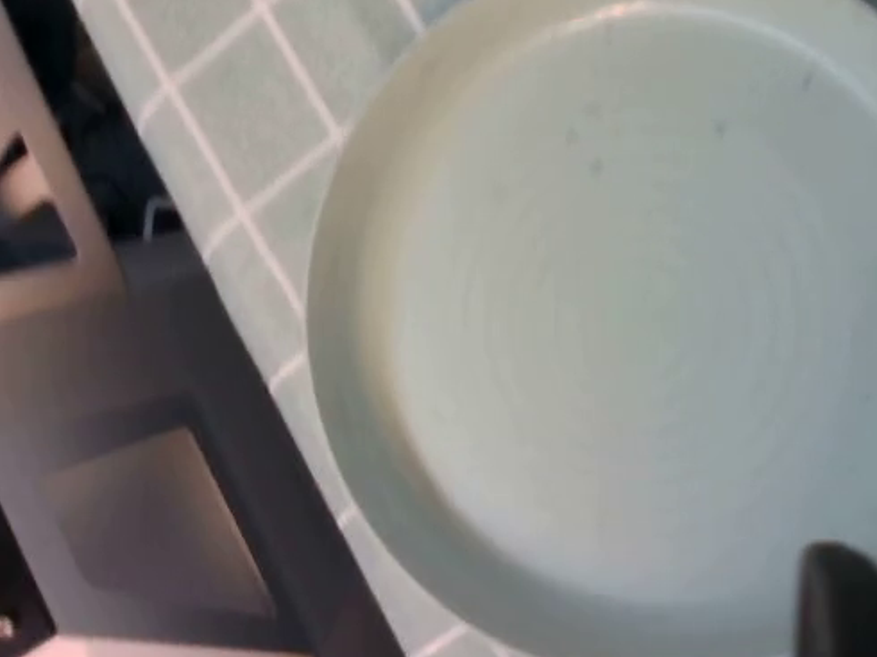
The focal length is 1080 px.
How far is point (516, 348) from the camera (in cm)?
33.0
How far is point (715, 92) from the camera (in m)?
0.31
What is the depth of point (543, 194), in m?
0.33
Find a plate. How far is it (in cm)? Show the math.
Pixel: (659, 294)
Edges: (459, 7), (811, 539)
Apparent span = sqrt((811 - 459)^2 + (539 - 7)^2) = 638 px
True span ≈ 18.4 cm
Depth = focal length * true span / apparent span = 1080 * 18.4 / 638 = 31.1 cm
